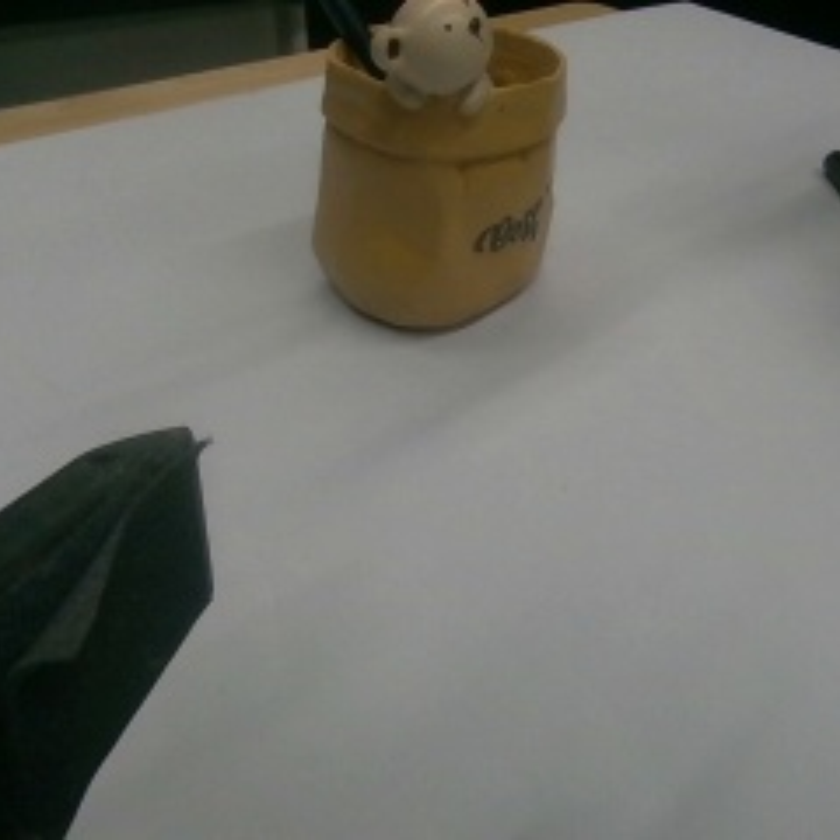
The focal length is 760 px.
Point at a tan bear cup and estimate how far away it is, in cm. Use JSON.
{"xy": [439, 166], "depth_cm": 21.8}
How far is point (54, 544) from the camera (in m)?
0.062
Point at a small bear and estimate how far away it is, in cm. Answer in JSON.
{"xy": [432, 43], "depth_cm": 19.0}
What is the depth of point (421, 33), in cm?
18.9
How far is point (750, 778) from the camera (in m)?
0.154
